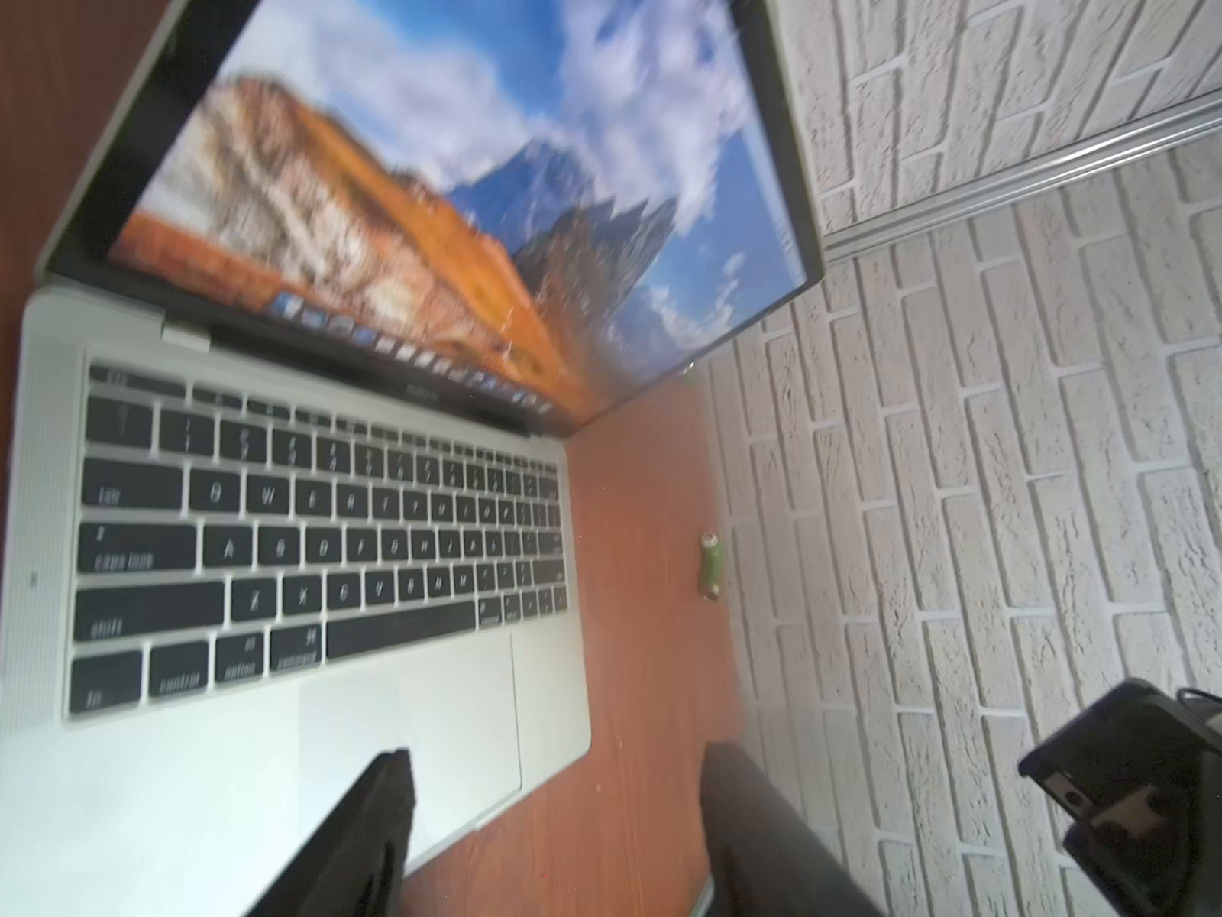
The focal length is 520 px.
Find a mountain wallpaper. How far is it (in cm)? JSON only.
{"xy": [402, 173], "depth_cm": 16.3}
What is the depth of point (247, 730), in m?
0.186
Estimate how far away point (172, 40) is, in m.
0.115
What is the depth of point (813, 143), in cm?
58.3
